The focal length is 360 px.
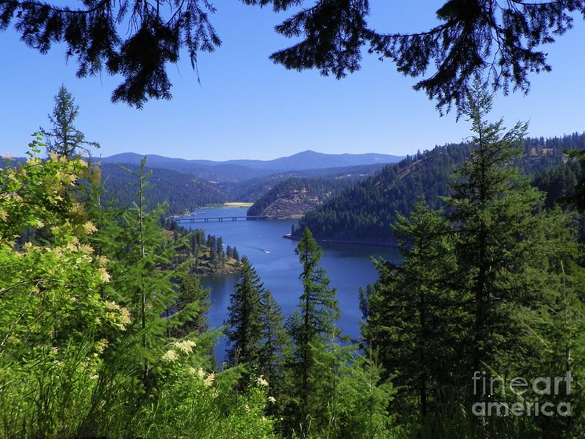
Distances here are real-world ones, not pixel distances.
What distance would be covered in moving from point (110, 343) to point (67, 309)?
3.83m

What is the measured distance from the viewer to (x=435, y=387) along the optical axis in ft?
27.4

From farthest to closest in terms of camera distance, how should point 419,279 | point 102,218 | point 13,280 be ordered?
point 419,279
point 102,218
point 13,280

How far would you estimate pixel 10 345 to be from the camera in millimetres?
2901

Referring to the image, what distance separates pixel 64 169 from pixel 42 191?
1.51 feet

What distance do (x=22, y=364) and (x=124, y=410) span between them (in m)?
1.80

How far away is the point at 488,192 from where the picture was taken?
32.4 ft

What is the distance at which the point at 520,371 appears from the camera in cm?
338

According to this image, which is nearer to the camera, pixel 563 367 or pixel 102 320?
pixel 563 367

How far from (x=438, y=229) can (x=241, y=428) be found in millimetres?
8046

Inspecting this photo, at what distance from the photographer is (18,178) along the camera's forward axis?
4213 millimetres

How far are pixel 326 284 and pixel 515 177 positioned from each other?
31.8ft

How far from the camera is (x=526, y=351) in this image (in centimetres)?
860

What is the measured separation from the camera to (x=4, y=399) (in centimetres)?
236

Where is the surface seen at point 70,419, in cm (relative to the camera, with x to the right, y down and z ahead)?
(-141, 127, 226)

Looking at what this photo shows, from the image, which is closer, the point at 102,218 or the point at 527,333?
the point at 527,333

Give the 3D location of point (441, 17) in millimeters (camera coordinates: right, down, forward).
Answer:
(1310, -1768, 3106)

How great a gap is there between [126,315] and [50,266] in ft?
5.00

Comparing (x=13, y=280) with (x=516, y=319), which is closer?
(x=13, y=280)

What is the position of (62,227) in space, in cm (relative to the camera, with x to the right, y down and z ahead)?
(-300, 11, 466)

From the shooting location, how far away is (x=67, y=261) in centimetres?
456

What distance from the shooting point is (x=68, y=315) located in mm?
3670

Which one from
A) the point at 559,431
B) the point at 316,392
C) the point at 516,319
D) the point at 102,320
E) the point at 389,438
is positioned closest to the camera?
the point at 559,431
